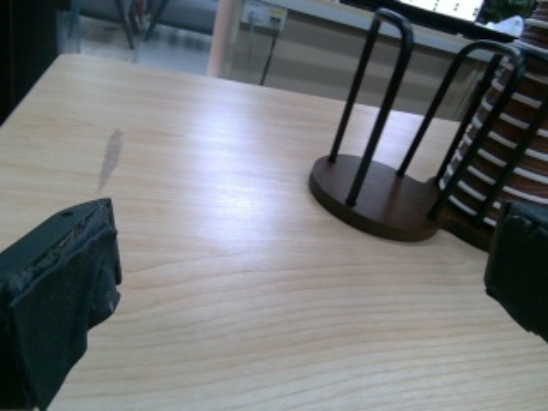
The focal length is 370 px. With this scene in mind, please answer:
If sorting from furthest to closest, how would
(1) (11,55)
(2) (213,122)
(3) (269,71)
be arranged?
(3) (269,71) → (1) (11,55) → (2) (213,122)

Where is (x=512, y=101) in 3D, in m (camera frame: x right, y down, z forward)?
(0.161, -0.070, 0.254)

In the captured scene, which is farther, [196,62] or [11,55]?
[196,62]

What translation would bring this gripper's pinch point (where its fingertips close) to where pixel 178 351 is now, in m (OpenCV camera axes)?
(-0.045, 0.057, 0.037)

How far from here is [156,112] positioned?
0.34 metres

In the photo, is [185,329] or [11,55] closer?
[185,329]

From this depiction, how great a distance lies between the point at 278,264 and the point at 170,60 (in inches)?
120.32

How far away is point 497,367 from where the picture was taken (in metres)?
0.19

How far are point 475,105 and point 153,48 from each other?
3.29m

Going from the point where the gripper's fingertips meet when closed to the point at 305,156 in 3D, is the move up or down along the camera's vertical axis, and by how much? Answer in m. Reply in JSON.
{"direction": "up", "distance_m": 0.047}

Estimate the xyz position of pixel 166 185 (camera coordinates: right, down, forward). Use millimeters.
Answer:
(-72, -13, 246)

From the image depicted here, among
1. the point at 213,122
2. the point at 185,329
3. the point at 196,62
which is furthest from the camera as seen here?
the point at 196,62

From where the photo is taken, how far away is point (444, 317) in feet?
0.68

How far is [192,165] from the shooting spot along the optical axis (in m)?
0.28

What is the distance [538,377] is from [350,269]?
105 mm

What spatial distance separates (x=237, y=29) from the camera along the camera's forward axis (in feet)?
4.74

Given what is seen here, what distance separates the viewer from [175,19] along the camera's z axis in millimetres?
3273

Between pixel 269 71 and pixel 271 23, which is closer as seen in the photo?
pixel 271 23

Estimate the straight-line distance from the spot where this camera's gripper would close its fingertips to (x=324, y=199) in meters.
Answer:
0.16

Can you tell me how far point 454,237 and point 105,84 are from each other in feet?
1.15

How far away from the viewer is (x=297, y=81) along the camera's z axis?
1.63 meters

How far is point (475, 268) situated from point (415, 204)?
0.06m

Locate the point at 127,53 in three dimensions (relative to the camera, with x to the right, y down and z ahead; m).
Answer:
(-1.114, -1.153, 2.785)

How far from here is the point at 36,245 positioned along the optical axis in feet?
0.21

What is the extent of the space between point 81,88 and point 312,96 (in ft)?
0.98

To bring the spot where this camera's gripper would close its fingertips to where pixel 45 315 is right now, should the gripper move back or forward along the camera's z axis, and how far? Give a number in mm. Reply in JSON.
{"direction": "back", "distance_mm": 49}

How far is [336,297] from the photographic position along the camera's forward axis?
19.9 cm
